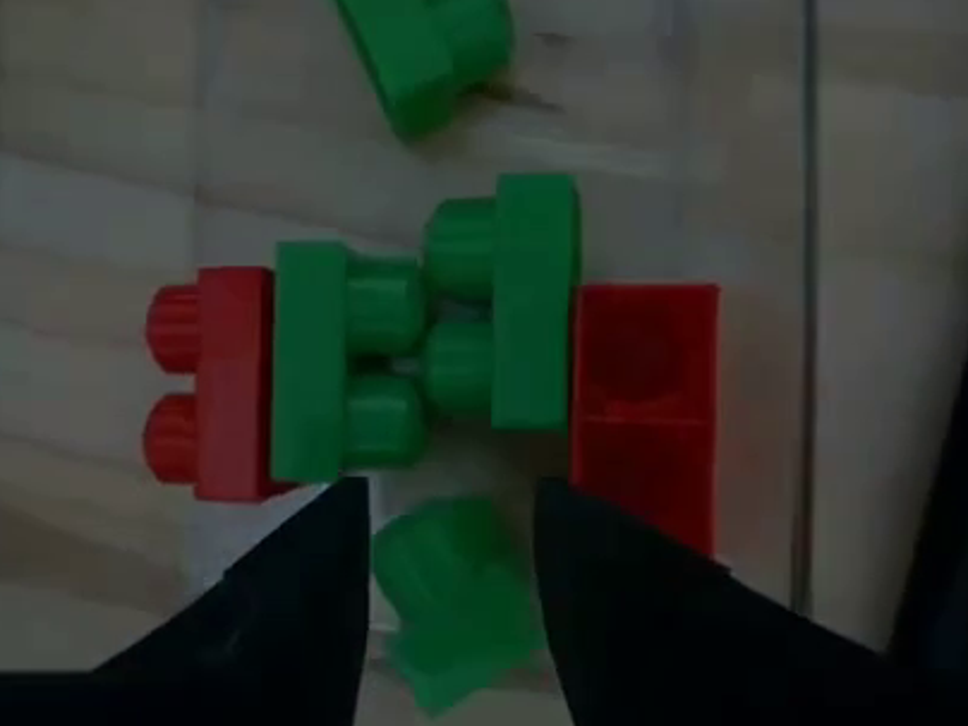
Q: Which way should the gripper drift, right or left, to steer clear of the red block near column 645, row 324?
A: Left.
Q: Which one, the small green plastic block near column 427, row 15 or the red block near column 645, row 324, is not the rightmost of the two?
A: The small green plastic block.
